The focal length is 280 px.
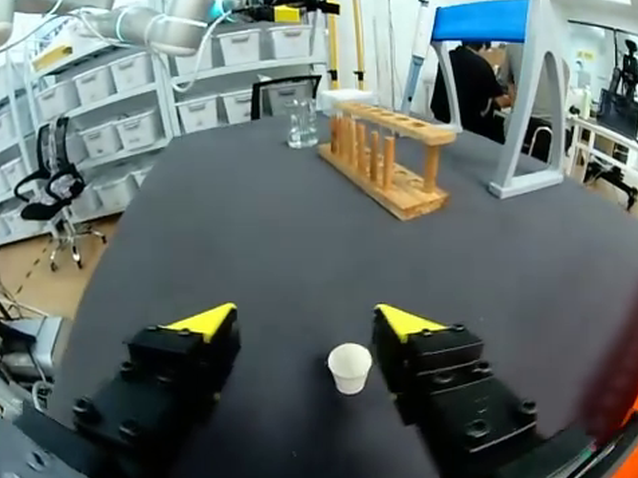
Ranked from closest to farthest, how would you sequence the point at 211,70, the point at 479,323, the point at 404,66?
the point at 479,323 < the point at 211,70 < the point at 404,66

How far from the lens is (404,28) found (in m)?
2.14

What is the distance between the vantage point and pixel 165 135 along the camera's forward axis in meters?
1.72

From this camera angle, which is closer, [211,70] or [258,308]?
[258,308]

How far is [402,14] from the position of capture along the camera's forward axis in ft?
6.71

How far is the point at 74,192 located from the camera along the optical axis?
1.30 meters

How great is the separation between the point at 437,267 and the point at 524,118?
0.22 metres

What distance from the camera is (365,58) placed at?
221.7 cm

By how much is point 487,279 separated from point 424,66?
3.02m

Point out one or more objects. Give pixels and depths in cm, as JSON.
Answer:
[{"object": "small white stopper", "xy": [349, 367], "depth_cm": 12.6}]

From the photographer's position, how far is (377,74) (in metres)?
2.34

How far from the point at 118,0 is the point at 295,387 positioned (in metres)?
2.86

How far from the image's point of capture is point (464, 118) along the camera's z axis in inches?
61.71

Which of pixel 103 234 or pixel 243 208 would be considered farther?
pixel 103 234

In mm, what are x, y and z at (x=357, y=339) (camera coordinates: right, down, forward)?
(24, 63, 169)

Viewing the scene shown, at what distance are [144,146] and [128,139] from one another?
134 millimetres

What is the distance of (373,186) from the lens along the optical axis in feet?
1.05

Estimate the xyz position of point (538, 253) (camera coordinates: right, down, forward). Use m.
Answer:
(0.204, 0.020, 0.205)
